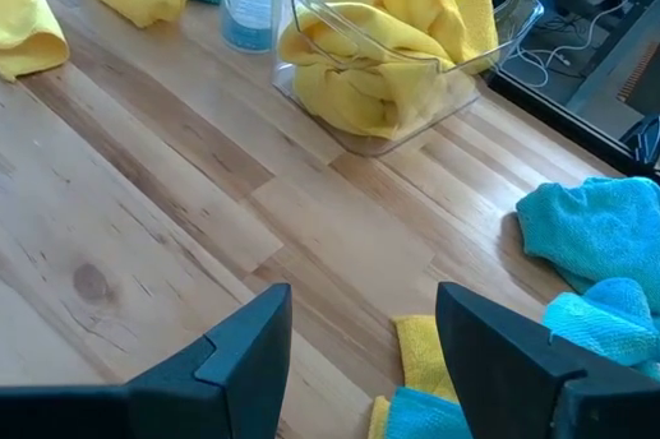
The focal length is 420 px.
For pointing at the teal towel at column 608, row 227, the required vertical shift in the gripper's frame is down.
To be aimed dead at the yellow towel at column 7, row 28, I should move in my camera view up.
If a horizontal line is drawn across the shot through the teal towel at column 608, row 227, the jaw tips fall below it.
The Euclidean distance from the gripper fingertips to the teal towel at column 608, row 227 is 329 mm.
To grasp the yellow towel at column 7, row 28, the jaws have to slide left.
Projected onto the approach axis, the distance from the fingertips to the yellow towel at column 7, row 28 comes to 281 mm.
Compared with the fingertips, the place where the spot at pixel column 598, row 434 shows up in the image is lower.
